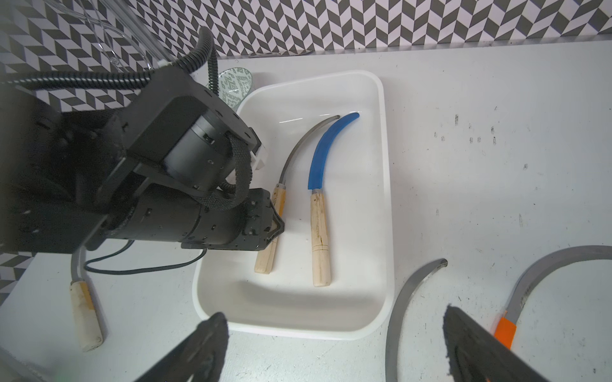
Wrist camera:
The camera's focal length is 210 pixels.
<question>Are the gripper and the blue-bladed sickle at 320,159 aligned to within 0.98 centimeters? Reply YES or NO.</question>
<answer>NO</answer>
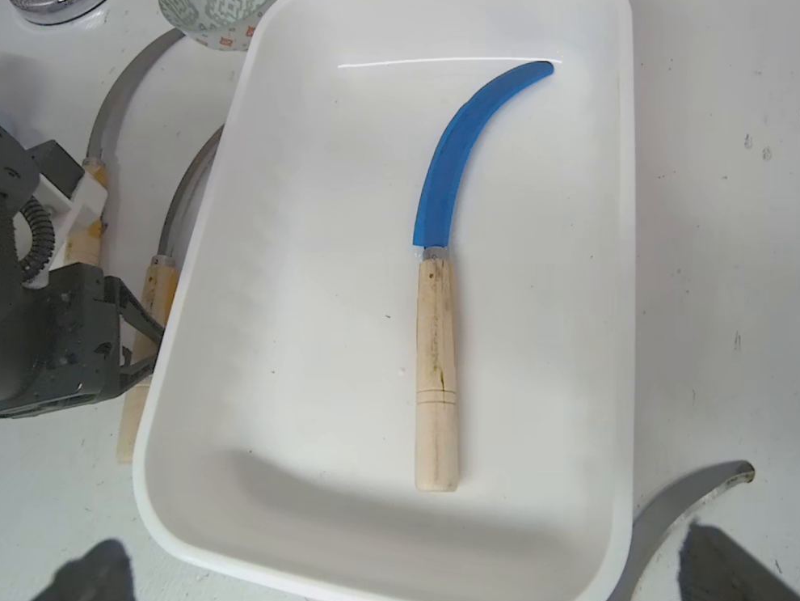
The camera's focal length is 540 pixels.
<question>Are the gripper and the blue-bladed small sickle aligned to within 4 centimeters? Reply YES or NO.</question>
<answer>NO</answer>
